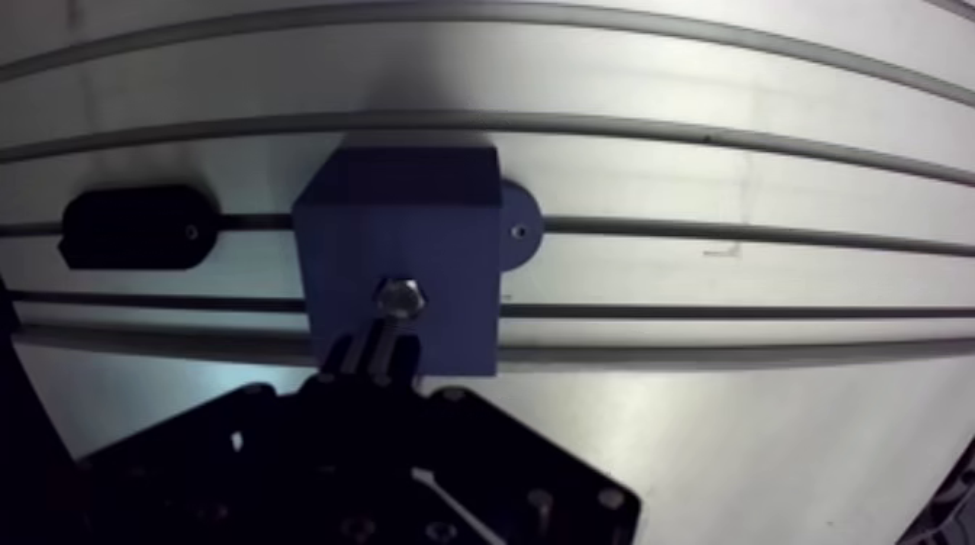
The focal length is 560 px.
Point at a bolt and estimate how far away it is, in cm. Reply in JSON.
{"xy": [401, 299], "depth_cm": 20.3}
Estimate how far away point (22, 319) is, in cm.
29.8
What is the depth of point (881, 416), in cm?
32.9
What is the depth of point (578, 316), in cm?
29.6
